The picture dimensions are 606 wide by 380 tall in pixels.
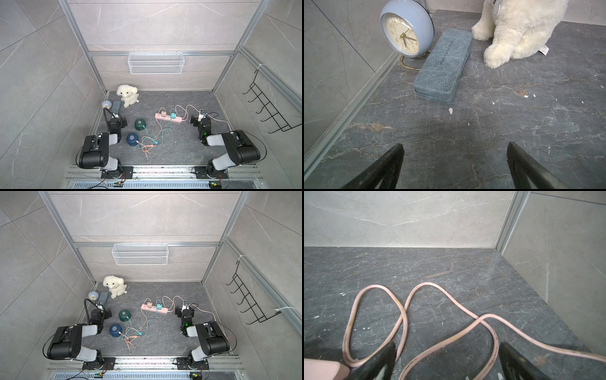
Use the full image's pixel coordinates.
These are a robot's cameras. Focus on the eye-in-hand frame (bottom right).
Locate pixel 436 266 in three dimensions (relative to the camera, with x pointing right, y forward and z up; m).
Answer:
(-0.040, 0.328, 0.056)

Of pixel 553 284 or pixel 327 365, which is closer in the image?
pixel 327 365

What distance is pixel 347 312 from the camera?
20.1 cm

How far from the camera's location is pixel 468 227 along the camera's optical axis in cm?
41.3

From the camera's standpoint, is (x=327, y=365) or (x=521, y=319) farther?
(x=521, y=319)

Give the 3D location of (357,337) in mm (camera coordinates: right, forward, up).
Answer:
(-150, 173, -78)

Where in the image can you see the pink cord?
(402,313)

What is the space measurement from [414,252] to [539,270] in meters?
0.418

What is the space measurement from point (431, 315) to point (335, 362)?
0.443 feet

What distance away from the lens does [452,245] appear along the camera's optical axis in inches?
17.64

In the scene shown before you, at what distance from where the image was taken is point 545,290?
317 mm

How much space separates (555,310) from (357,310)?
1.557ft

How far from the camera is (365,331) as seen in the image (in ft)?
0.590

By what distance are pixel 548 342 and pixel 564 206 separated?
32.2 centimetres

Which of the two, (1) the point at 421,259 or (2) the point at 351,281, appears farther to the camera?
(1) the point at 421,259

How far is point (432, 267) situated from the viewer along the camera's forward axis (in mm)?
324

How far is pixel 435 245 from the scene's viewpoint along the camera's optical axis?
0.432 m

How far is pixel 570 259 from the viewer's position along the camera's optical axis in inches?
10.41
